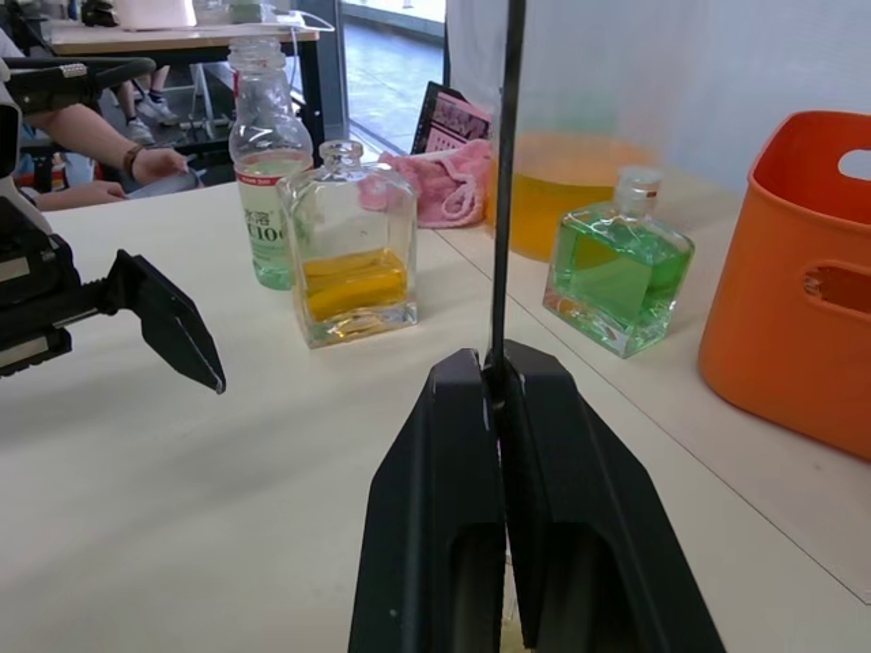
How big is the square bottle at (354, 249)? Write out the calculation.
Physical size ≈ 14.4 cm
Opposite edges: (339, 141), (367, 334)
Apparent size = √((367 - 339)² + (334 - 141)²) = 195 px
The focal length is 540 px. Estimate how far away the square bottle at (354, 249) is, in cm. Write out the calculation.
Distance from the camera = focal length · physical size / apparent size = 540 · 14.4 / 195 = 39.9 cm
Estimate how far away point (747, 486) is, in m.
0.306
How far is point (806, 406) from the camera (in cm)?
33.0
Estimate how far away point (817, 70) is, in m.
0.659
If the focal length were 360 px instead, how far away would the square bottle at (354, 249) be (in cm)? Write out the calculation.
Distance from the camera = focal length · physical size / apparent size = 360 · 14.4 / 195 = 26.6 cm
